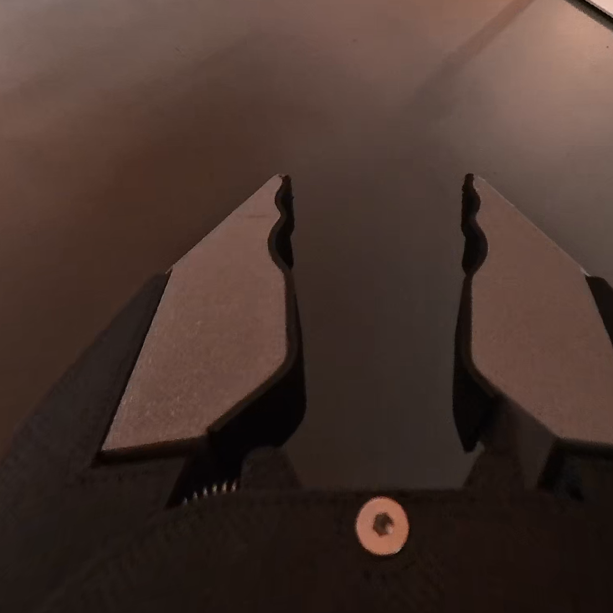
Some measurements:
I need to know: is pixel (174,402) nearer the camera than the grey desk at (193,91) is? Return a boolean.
True
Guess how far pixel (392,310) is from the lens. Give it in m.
Pixel (392,310) sits 0.170 meters from the camera.
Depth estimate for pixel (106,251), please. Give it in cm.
The z-distance from the camera to pixel (106,251) is 19.3 centimeters.
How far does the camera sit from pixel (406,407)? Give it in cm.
Looking through the camera, pixel (406,407) is about 16.0 centimeters away.
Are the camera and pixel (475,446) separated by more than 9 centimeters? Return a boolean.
True
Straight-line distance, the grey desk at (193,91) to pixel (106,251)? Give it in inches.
The segment joining the grey desk at (193,91) and pixel (106,251) has a length of 3.4 inches.
